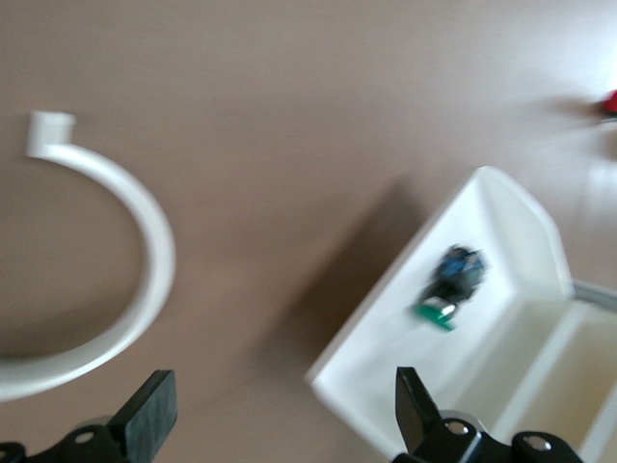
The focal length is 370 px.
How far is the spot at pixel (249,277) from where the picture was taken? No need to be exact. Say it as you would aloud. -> thirty-four centimetres
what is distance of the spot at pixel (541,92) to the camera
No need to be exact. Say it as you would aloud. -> fifty-two centimetres
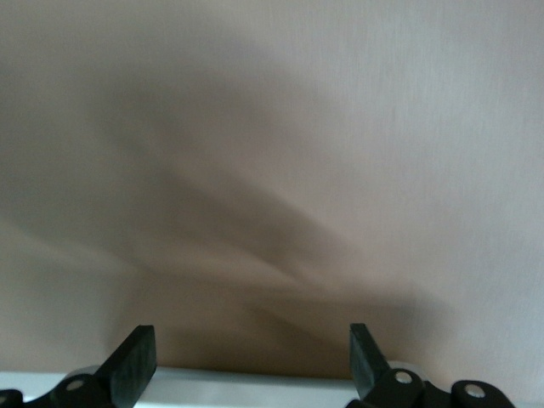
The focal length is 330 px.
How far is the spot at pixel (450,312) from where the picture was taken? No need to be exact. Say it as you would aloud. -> twenty-one centimetres
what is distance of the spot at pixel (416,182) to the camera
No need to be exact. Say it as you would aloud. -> eighteen centimetres
